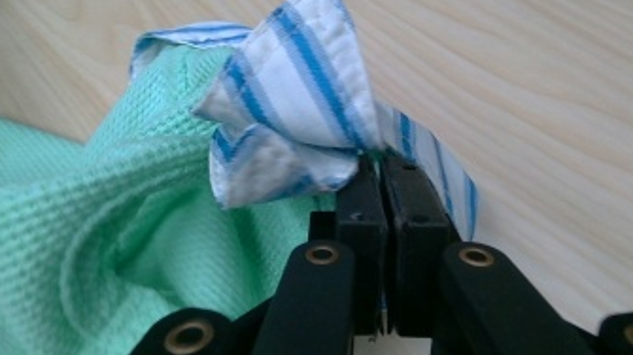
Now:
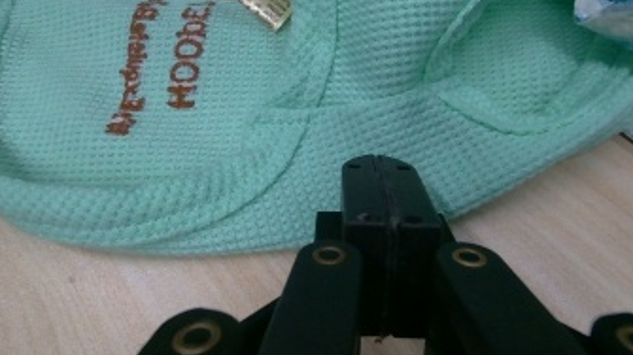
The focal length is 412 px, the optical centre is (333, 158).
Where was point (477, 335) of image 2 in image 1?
on the gripper
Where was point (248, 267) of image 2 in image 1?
out of view
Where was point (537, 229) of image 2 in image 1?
out of view
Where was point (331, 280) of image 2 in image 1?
on the gripper
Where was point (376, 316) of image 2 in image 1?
on the gripper
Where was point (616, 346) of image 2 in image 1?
on the gripper
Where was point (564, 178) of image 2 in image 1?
out of view
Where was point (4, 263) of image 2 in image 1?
out of view
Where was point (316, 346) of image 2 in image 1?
on the gripper
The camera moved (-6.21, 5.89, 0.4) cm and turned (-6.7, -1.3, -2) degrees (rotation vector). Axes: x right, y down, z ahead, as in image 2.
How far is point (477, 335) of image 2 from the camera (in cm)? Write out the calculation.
Same point in image 1: it moves with the camera, so can't triangulate
Depth: about 5.3 cm
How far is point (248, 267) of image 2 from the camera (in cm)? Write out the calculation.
Same point in image 1: out of view, so can't triangulate
Depth: about 10.4 cm
